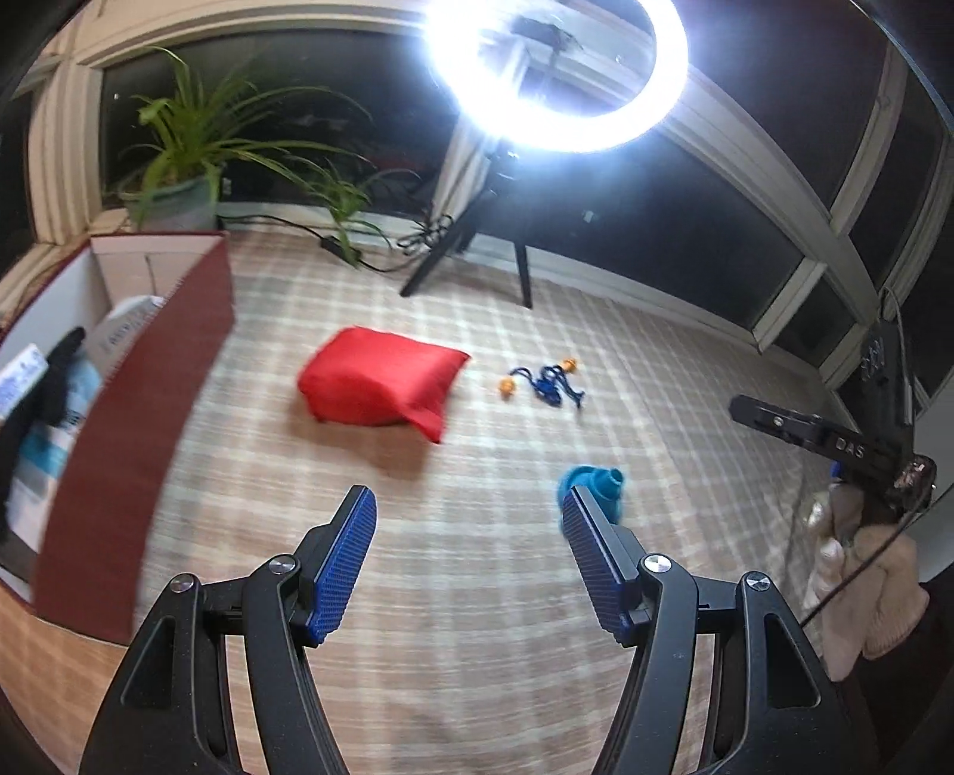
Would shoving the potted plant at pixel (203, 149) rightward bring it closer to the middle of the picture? yes
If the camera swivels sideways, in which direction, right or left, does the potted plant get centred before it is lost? left
